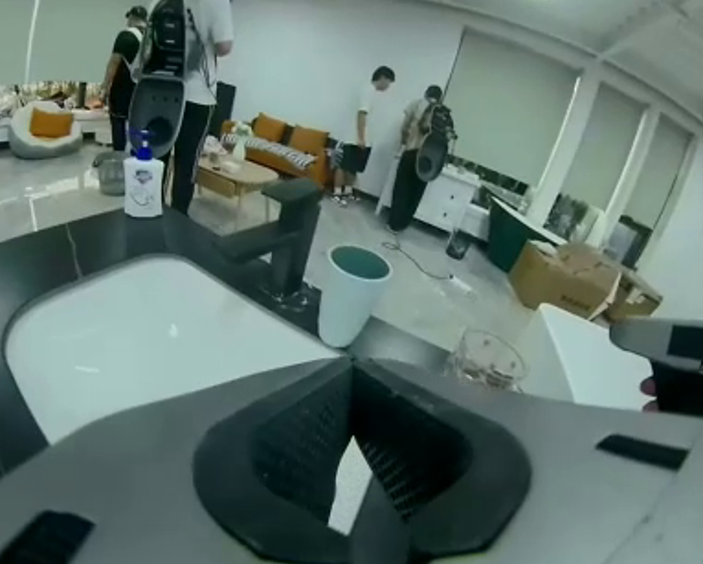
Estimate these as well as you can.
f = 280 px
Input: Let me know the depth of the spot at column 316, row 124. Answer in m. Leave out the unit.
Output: 3.40
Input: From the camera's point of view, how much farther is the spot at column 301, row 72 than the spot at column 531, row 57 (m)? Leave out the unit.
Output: 0.79
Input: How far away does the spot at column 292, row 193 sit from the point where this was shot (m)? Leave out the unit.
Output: 0.30
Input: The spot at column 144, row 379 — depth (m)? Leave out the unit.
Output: 0.26
